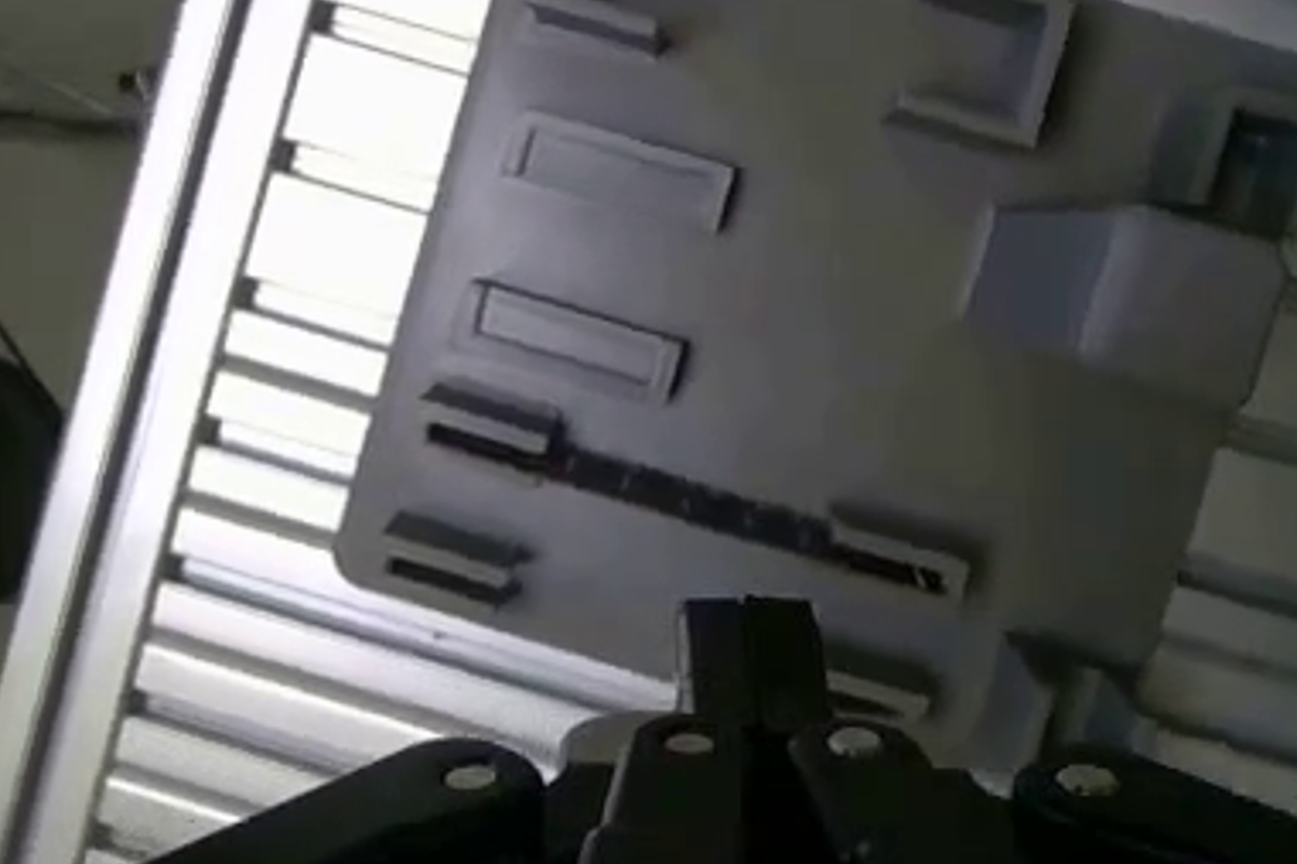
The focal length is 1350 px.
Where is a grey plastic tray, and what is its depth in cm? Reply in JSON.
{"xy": [848, 281], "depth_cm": 35.6}
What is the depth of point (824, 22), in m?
0.355
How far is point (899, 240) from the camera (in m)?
0.355
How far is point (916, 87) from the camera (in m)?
0.354
